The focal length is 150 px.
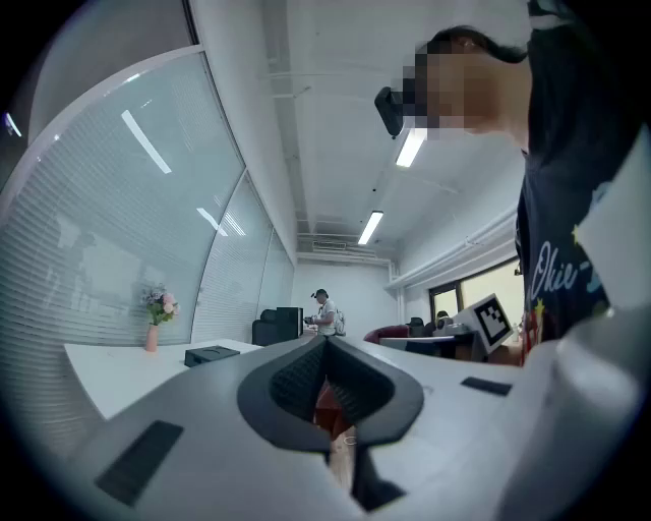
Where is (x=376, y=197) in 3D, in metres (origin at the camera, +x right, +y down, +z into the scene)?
(1.064, -1.283, 2.940)

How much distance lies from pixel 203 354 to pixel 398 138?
3092mm

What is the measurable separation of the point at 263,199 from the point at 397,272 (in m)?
3.975

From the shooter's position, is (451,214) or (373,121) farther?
(451,214)

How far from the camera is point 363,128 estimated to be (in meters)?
1.794

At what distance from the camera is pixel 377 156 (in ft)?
7.163

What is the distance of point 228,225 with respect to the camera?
1.189 metres

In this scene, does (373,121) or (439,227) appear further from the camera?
(439,227)

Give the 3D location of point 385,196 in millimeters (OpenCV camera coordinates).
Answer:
(1134, -1202, 2678)

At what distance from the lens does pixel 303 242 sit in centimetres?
460.9

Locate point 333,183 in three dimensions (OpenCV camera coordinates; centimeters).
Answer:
(15.4, -149.6, 280.7)

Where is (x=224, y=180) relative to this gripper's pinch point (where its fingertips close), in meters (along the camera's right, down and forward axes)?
(-0.832, -0.704, 0.927)

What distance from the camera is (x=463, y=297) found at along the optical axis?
250.9 centimetres

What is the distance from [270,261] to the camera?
232.5cm

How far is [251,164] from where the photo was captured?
55.15 inches

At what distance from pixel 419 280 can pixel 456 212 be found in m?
1.886

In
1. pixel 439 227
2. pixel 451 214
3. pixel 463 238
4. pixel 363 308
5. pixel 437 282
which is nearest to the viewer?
pixel 463 238

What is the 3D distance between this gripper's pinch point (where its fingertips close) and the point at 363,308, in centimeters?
427.9

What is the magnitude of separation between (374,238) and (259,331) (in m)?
3.614

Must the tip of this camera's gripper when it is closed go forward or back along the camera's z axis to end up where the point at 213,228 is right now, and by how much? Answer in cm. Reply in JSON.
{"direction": "forward", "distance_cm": 88.8}

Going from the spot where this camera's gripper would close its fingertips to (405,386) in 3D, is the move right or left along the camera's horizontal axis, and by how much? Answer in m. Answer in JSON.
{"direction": "right", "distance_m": 0.024}

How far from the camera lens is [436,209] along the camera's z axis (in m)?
2.839

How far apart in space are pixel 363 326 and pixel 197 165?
4366 mm

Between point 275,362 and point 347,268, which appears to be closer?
point 275,362

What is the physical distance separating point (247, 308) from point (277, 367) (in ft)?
6.080

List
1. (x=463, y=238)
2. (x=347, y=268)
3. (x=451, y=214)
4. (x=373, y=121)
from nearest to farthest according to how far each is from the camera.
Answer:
1. (x=373, y=121)
2. (x=463, y=238)
3. (x=451, y=214)
4. (x=347, y=268)

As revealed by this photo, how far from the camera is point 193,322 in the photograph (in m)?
0.801
